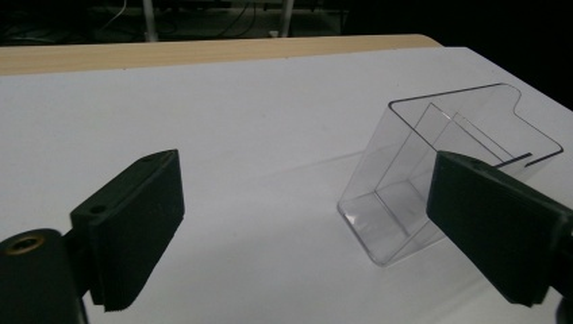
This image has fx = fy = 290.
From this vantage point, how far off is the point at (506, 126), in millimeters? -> It's roughly 223 millimeters from the lens.
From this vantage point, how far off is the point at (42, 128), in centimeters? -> Its depth is about 24.1 centimeters.
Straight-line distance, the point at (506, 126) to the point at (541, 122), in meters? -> Estimated: 0.268 meters.
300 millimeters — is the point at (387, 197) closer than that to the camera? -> Yes.
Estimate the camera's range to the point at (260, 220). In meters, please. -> About 0.221 meters from the camera.
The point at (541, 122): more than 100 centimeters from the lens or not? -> No.
